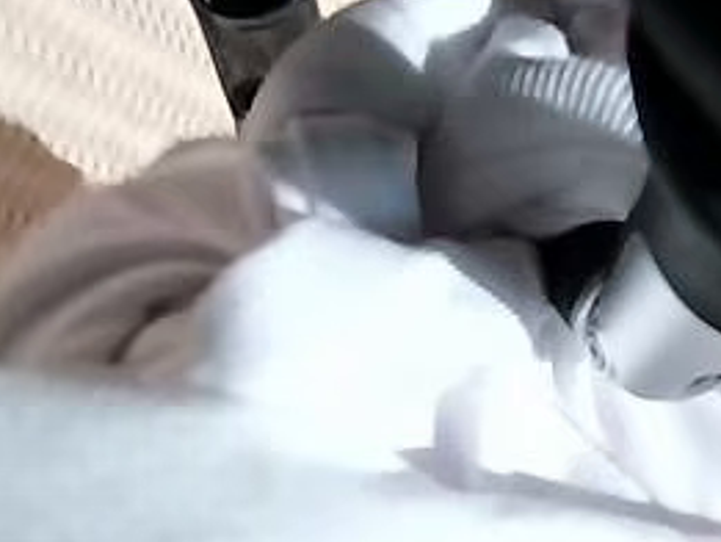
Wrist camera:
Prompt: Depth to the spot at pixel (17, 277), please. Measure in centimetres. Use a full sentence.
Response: The image puts the spot at pixel (17, 277) at a depth of 12 cm.

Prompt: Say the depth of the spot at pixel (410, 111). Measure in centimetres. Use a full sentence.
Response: From the lens, the spot at pixel (410, 111) is about 11 cm away.

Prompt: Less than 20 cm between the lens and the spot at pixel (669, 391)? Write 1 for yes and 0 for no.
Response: 1

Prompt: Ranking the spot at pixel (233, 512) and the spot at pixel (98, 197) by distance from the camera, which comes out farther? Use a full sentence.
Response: Depth comparison of the spot at pixel (233, 512) and the spot at pixel (98, 197): the farther is the spot at pixel (98, 197).

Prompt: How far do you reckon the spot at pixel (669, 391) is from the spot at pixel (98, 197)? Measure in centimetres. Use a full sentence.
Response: The real-world distance between the spot at pixel (669, 391) and the spot at pixel (98, 197) is approximately 8 cm.

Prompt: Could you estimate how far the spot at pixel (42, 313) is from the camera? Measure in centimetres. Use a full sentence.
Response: The spot at pixel (42, 313) sits 11 cm from the camera.

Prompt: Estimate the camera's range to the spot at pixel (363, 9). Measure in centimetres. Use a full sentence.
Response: Along the camera's viewing axis, the spot at pixel (363, 9) is 12 cm out.

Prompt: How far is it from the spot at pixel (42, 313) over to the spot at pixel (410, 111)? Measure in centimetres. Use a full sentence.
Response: The actual distance between the spot at pixel (42, 313) and the spot at pixel (410, 111) is close to 5 cm.

